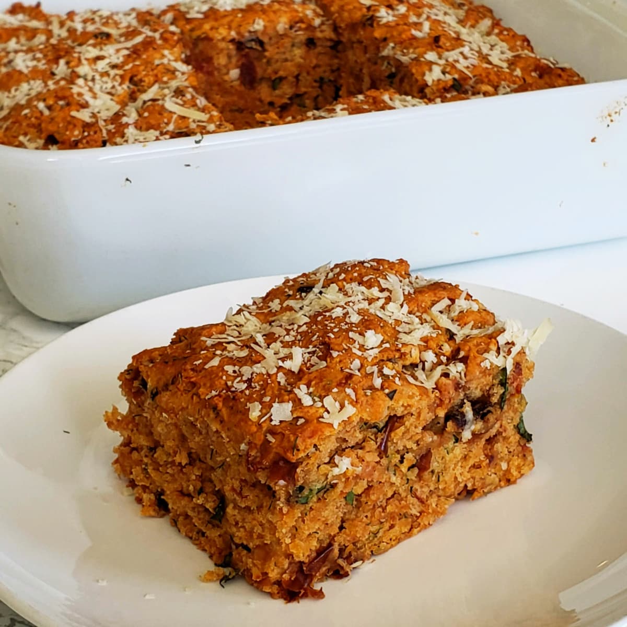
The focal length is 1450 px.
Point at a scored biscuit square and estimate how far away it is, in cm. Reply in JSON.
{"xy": [325, 422], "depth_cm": 28.5}
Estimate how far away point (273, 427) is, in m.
0.285
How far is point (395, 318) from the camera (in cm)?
31.8
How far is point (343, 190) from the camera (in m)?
0.406
